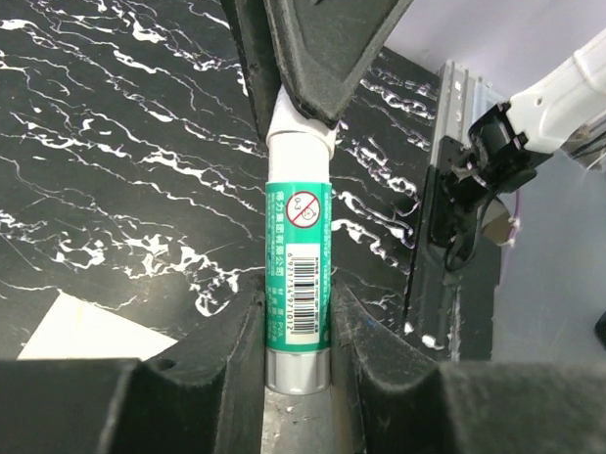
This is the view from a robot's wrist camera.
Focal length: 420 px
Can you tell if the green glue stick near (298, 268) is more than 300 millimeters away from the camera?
no

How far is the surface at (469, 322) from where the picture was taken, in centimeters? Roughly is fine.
51 centimeters

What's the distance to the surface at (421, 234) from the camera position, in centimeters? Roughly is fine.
54 centimeters

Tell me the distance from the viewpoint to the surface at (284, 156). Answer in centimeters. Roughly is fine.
12 centimeters

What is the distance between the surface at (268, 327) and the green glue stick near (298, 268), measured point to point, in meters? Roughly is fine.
0.02 meters

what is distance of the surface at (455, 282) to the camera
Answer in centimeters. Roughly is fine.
53 centimeters

